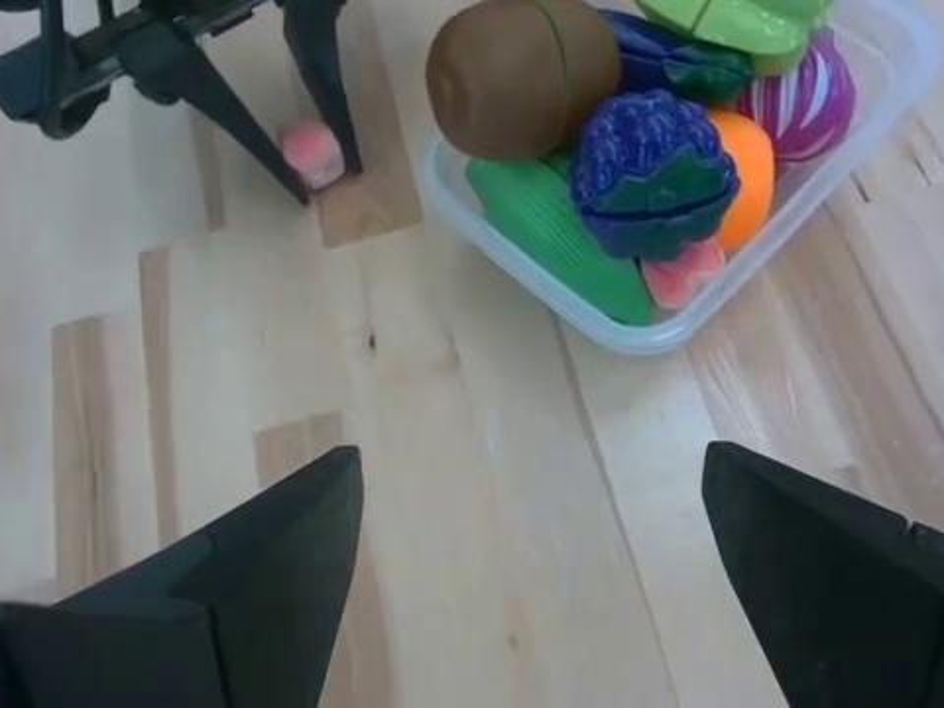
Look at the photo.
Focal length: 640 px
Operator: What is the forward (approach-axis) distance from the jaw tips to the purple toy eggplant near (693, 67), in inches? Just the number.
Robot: 5.5
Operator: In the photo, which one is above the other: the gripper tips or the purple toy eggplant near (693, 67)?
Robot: the purple toy eggplant near (693, 67)
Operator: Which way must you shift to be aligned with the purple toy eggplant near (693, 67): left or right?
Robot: right
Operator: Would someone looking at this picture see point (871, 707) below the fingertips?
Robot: yes
